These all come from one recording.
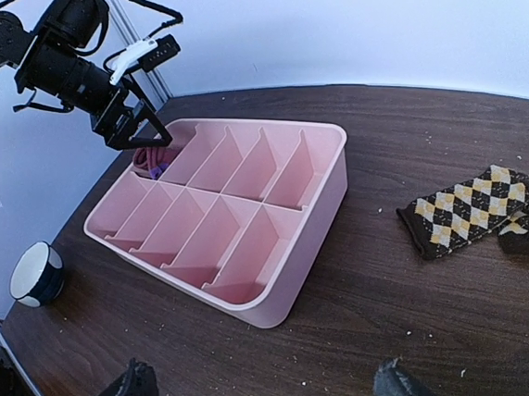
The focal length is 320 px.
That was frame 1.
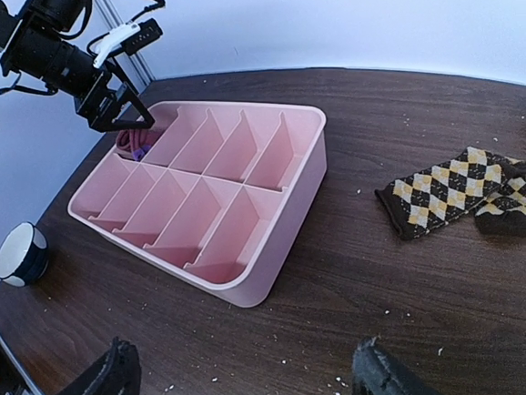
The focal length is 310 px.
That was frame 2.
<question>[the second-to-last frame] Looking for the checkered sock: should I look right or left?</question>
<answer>Right.</answer>
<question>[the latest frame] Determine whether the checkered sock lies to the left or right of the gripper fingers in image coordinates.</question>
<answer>Right.</answer>
